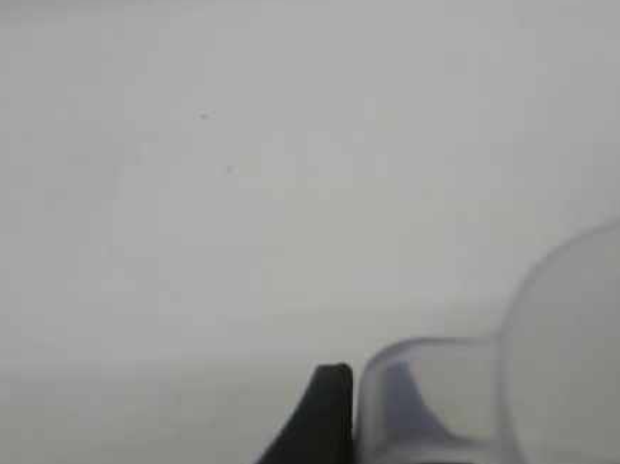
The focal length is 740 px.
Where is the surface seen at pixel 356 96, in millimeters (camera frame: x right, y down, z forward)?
(18, -53, 292)

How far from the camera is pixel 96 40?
1.063 ft

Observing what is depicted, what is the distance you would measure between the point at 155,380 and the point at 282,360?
32 millimetres

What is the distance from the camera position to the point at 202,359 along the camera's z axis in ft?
0.639

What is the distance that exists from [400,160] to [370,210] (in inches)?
1.18

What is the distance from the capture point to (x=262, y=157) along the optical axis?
26.1 cm

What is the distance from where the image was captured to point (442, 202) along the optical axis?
242 mm

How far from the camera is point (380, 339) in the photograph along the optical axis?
19.9 cm

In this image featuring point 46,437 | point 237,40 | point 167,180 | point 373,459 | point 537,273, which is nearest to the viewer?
point 373,459

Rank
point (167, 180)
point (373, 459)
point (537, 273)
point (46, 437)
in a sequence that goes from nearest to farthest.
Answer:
point (373, 459) < point (46, 437) < point (537, 273) < point (167, 180)

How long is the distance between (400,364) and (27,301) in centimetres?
10.4

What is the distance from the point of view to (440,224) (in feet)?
0.767

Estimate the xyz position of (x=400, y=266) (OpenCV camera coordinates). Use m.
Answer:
(0.027, 0.010, 0.220)

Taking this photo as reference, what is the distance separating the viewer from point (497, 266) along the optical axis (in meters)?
0.219

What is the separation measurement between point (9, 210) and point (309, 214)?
0.094m

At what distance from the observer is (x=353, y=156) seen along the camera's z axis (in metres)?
0.262

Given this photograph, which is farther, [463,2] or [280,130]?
[463,2]

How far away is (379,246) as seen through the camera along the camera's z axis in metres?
0.227

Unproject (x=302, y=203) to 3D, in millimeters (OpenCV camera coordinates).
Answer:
(-2, -9, 242)

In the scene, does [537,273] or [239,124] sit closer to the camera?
[537,273]

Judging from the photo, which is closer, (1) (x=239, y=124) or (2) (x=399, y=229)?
(2) (x=399, y=229)

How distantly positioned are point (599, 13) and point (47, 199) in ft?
0.852

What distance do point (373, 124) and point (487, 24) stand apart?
10.0 centimetres
